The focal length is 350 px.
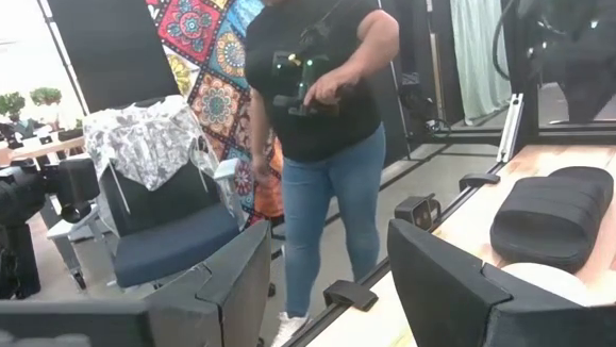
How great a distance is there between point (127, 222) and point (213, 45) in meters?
1.122

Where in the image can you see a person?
(323, 97)

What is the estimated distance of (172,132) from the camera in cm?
166.2

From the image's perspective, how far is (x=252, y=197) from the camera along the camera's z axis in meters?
2.288

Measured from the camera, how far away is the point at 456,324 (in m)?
0.070

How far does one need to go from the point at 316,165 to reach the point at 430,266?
1.067m

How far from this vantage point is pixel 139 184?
1.572m

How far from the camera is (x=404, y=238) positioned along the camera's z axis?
0.093 meters

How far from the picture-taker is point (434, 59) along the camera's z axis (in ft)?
11.357

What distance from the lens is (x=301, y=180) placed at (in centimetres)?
117.6

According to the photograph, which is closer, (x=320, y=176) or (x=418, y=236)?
(x=418, y=236)

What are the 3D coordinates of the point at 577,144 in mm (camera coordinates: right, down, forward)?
(518, -56, 673)

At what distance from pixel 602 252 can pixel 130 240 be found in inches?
65.15

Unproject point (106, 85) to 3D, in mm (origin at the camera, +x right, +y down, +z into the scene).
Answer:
(-1100, -480, 1841)

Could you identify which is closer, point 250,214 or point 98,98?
point 98,98

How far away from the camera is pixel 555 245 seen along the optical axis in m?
0.362

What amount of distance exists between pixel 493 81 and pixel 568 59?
3537 millimetres

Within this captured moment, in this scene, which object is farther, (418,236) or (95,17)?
(95,17)
